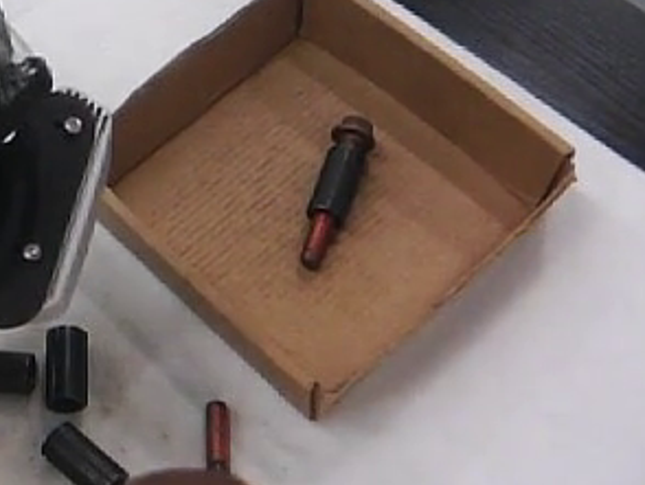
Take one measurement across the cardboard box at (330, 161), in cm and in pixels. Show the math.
True size ≈ 15.9 cm
Endpoints: (192, 306), (439, 48)
Apparent size = √((439 − 192)² + (306 − 48)²) = 357 px
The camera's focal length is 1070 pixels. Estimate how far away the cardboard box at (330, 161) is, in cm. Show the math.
Depth = focal length × true size / apparent size = 1070 × 15.9 / 357 = 47.7 cm
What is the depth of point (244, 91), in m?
0.519
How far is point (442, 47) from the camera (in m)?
0.523
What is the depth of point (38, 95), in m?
0.304
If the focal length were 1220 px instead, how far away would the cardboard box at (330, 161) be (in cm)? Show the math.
Depth = focal length × true size / apparent size = 1220 × 15.9 / 357 = 54.3 cm
